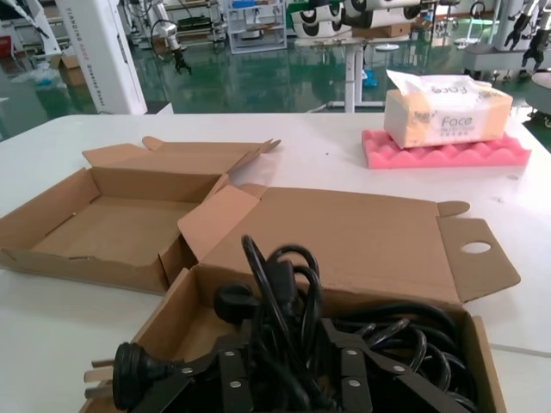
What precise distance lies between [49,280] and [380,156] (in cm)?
47.2

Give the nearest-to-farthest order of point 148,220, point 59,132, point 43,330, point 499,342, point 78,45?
point 499,342 → point 43,330 → point 148,220 → point 59,132 → point 78,45

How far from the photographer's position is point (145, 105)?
224.6cm

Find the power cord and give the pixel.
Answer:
(281, 300)

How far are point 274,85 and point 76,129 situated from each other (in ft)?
9.993

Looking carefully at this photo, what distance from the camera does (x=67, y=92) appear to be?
14.309 ft

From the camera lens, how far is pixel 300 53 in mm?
5118

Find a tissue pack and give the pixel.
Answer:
(448, 117)

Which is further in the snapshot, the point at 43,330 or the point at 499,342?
the point at 43,330

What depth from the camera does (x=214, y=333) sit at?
0.307 m

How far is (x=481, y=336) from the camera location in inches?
8.85

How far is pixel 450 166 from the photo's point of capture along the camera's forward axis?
0.505m

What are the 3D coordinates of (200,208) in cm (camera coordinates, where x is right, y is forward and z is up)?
(-8.6, 37.8, -0.1)

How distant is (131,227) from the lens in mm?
456

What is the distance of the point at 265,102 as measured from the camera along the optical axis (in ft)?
10.383

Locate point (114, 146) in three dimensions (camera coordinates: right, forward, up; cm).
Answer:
(-29.6, 61.4, 11.2)

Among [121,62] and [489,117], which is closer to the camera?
[489,117]

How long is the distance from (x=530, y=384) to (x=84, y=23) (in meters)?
2.390

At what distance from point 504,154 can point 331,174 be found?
24.9 centimetres
